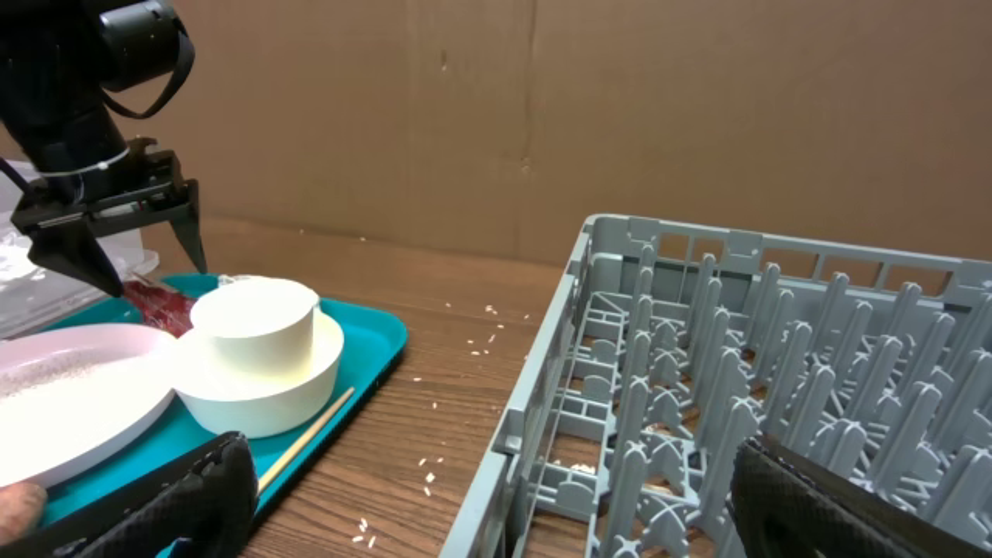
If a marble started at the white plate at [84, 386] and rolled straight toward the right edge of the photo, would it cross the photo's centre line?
yes

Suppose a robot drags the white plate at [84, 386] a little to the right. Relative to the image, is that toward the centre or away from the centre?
toward the centre

